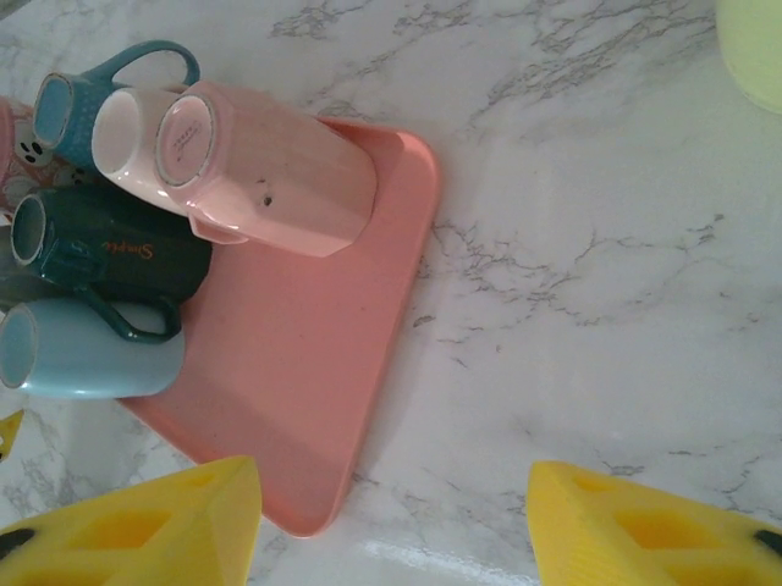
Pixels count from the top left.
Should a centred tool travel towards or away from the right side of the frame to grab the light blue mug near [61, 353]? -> Away from
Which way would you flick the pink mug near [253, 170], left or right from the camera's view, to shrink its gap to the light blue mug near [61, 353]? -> Left
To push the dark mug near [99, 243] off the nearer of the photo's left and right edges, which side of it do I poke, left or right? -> Right
